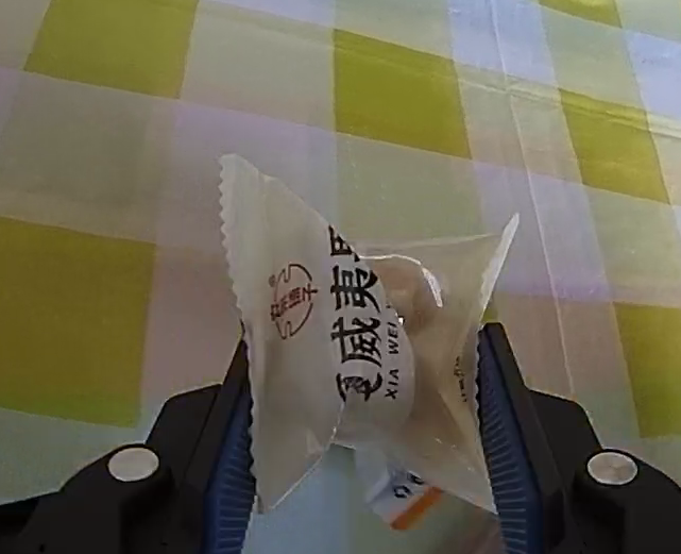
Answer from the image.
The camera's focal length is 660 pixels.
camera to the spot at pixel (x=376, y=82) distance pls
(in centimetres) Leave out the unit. 25.1
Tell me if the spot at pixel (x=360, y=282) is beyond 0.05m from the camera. yep
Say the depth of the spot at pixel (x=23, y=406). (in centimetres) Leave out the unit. 15.6
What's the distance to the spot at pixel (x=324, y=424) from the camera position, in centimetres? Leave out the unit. 11.0
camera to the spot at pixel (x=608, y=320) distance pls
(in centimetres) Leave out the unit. 23.9
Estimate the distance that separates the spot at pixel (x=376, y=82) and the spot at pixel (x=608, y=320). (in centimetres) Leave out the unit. 13.1
